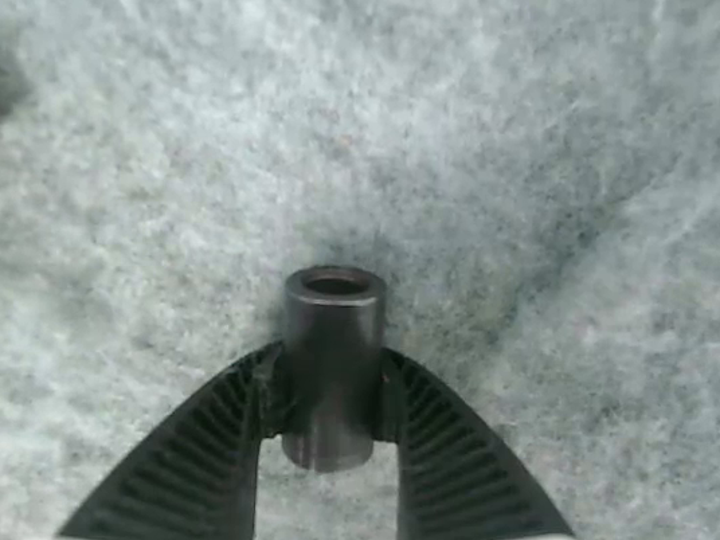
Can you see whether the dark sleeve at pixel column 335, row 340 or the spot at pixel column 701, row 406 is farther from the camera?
spot at pixel column 701, row 406
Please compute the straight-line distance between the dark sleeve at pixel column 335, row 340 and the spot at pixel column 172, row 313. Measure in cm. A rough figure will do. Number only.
4
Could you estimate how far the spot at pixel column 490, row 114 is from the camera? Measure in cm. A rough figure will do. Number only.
11
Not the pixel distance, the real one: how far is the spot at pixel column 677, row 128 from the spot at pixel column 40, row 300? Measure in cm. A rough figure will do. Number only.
12
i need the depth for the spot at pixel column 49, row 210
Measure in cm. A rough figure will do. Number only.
11
